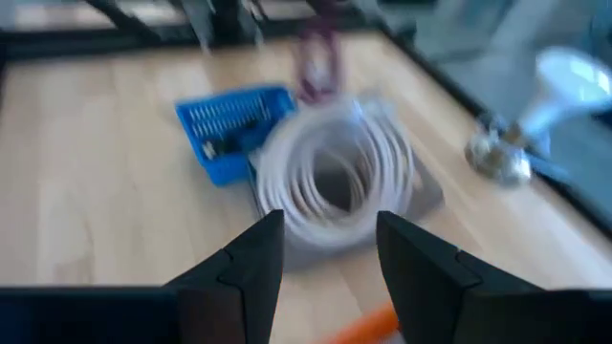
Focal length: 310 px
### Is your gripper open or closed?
My gripper is open, with a gap between its two fingers.

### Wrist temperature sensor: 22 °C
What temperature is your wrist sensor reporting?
My wrist sensor is reporting 22 °C.

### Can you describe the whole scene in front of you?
The view is blurry and shows a light wooden surface with a coil of pale tubing or cable lying on a flat grey object. A small blue basket with dark contents sits beside the coil, and a shiny metallic item with a white flared top stands off to the right. Part of something orange shows near the bottom, between my dark gripper fingers.

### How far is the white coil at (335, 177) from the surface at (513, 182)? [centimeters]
28.2 cm

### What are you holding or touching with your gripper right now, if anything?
Nothing that I can see.

